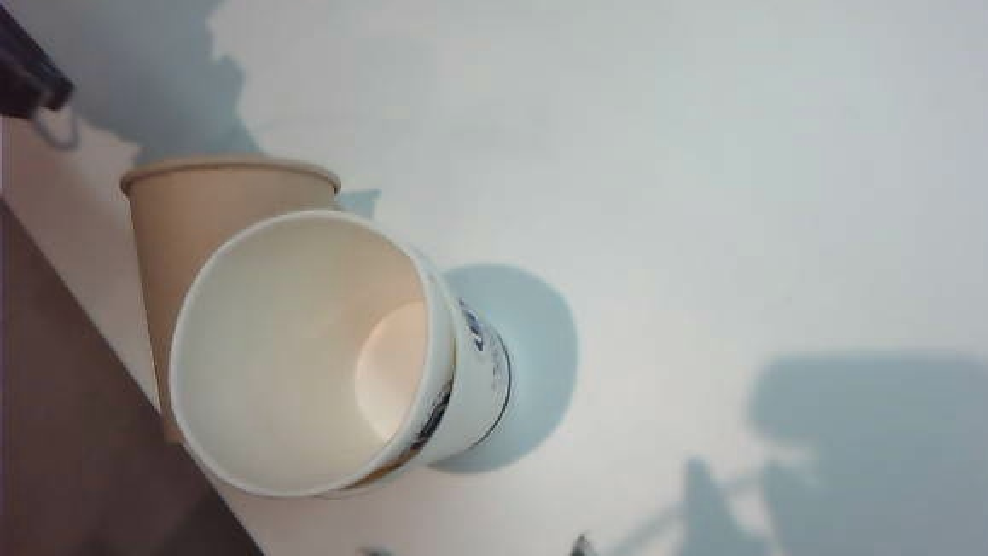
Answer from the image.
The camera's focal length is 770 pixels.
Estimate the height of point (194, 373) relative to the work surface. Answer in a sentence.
It's 4.2in up.
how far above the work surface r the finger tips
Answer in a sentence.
The tips are 7.5in up.
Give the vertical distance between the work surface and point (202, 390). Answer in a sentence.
It's 4.1in up.
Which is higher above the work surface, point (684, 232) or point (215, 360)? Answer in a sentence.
Point (215, 360) is higher.
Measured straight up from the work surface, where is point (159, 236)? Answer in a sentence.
It's 2.7in up.
